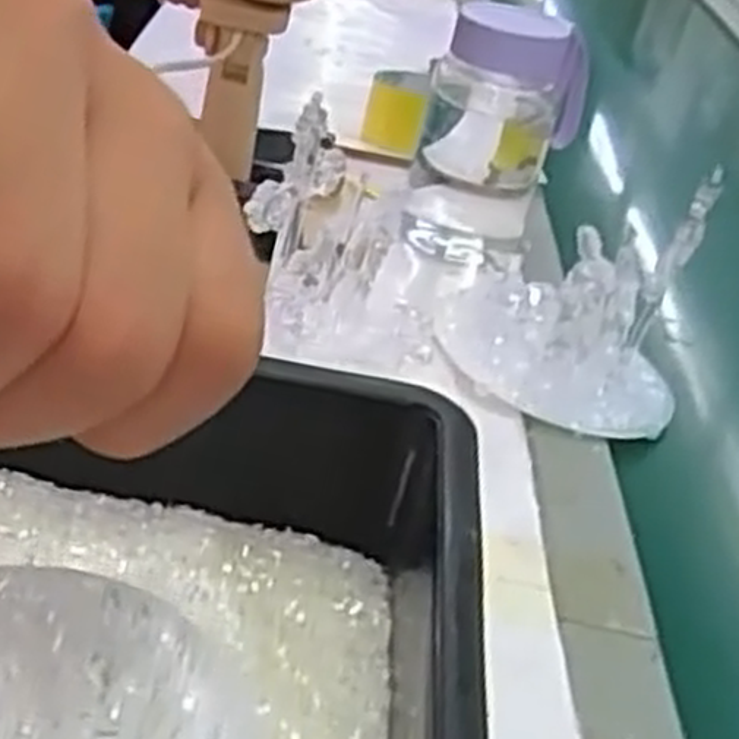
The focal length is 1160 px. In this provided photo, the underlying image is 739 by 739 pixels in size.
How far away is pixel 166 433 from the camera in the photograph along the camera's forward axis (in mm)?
167

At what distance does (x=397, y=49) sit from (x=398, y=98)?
337 mm

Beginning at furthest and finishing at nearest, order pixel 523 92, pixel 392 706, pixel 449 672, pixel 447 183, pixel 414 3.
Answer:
pixel 414 3
pixel 447 183
pixel 523 92
pixel 392 706
pixel 449 672

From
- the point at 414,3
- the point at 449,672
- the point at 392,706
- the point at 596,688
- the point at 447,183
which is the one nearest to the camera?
the point at 449,672

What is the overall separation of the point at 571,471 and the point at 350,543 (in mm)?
179

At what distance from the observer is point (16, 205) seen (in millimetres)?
134

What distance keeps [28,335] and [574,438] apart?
479 millimetres

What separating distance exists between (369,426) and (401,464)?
0.056ft

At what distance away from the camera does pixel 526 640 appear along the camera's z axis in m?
0.457

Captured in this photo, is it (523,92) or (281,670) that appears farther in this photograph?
(523,92)

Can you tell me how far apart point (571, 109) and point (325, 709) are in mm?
472

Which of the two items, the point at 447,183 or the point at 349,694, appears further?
the point at 447,183

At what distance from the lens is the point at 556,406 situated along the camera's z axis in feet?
1.971

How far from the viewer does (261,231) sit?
55.2cm

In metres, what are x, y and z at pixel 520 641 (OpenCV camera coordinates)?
(0.055, 0.101, 0.456)

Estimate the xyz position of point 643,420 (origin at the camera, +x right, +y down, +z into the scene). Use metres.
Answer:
(0.137, 0.025, 0.615)

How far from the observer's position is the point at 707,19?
180.0 cm

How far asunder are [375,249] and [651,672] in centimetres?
24.8

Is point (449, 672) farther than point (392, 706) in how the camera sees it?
No

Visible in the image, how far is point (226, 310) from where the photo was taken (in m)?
0.160

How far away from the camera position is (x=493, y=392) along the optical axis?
601 millimetres

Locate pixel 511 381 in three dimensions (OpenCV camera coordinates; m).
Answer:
(0.071, 0.005, 0.608)

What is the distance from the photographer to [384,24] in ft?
3.993
